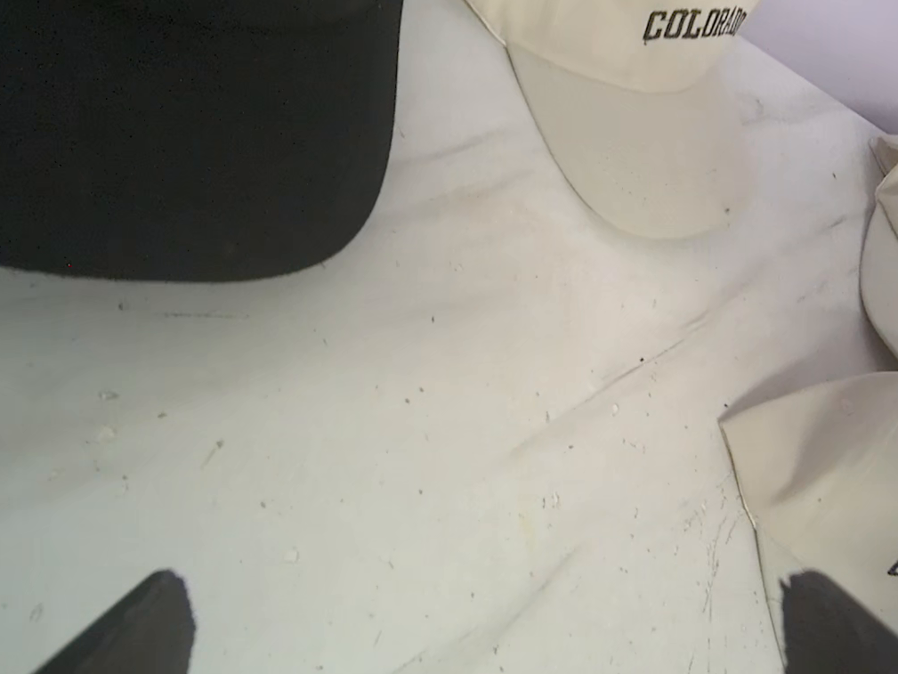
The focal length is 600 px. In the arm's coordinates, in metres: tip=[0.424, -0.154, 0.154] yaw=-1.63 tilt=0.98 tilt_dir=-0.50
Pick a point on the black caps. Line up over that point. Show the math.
Black caps: pixel (68, 19)
Where the gripper would land: (279, 561)
Offset right in the image: about -0.089 m
Offset up in the image: about 0.139 m
Image right, in the arm's axes = (cos(yaw), sin(yaw)) = (cos(-1.63), sin(-1.63)) = (-0.059, -0.998)
Image up, in the arm's axes = (-sin(yaw), cos(yaw)) = (0.998, -0.059)
Move = offset right * image right + offset up * image up = -0.089 * (-0.059, -0.998) + 0.139 * (0.998, -0.059) = (0.144, 0.081) m
Target = tip + move = (0.424, -0.154) + (0.144, 0.081) = (0.568, -0.073) m
Length of the move = sqrt(0.144^2 + 0.081^2) = 0.165 m
Lined up already (within 0.02 m)? 0.165 >= 0.02, so no
